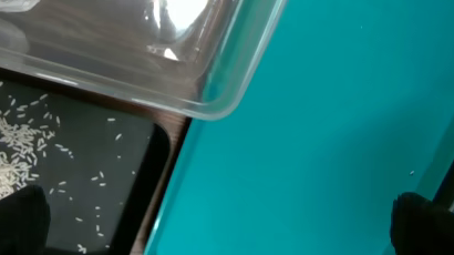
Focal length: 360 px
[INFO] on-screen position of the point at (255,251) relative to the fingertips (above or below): below
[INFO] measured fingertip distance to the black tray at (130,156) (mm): 241
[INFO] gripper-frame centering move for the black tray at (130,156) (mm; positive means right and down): [-81, 131]
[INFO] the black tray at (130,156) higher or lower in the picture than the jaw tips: higher
